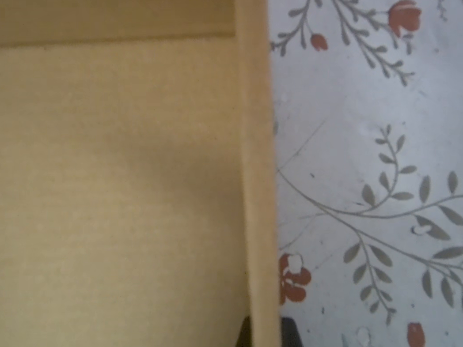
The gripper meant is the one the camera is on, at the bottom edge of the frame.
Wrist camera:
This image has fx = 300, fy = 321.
Measured sideways from the fingers, the position of the tan-brown cardboard paper box at 62,224 is 68 millimetres to the left.
Aiming the end effector at the tan-brown cardboard paper box at 62,224 requires, in the camera image, a move up.
The along-axis distance from the fingertips to the tan-brown cardboard paper box at 62,224 works out to 15 millimetres.
